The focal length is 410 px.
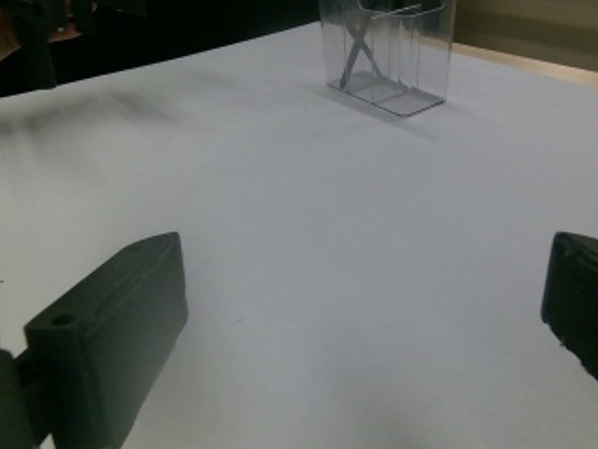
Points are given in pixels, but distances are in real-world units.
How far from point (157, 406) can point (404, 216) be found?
167mm

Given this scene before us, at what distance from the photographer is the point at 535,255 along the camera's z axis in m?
0.207

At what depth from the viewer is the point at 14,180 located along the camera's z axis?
35.7 centimetres

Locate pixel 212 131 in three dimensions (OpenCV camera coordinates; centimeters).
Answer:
(-8.0, -8.6, 38.2)

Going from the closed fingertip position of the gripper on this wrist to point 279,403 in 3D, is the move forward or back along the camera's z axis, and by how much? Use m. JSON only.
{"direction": "forward", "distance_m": 0.054}

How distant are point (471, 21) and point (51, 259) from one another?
1607 mm

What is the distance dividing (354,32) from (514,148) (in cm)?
17.7

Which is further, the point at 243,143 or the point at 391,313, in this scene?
the point at 243,143

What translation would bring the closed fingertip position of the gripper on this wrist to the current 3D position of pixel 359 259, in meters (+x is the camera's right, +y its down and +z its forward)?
(0.017, 0.013, 0.114)

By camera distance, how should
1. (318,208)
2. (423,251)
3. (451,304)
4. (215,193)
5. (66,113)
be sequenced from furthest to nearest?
(66,113) → (215,193) → (318,208) → (423,251) → (451,304)

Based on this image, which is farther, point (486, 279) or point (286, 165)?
point (286, 165)

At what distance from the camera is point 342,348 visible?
0.181 metres

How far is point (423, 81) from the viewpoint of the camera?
0.349 m

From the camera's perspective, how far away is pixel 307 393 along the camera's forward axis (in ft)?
0.548

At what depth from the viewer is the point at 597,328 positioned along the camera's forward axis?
67 millimetres

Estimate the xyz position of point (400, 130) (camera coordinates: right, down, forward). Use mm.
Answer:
(87, -81, 341)

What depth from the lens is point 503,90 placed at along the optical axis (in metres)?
0.378

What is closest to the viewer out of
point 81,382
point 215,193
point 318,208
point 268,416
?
point 81,382

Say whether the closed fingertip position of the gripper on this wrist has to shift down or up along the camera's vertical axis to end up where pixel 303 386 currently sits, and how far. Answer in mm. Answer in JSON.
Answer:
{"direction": "down", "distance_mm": 61}

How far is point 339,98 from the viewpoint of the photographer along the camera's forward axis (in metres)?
0.414

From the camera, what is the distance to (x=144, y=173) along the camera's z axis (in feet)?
1.103

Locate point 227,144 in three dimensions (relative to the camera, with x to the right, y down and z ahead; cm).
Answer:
(-6.2, -6.9, 35.8)

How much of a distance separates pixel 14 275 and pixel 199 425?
0.168 meters

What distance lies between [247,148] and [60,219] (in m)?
0.147

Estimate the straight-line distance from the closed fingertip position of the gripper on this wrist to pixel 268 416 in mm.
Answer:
91

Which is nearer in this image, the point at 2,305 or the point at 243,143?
the point at 2,305

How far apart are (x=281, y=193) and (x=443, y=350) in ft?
0.518
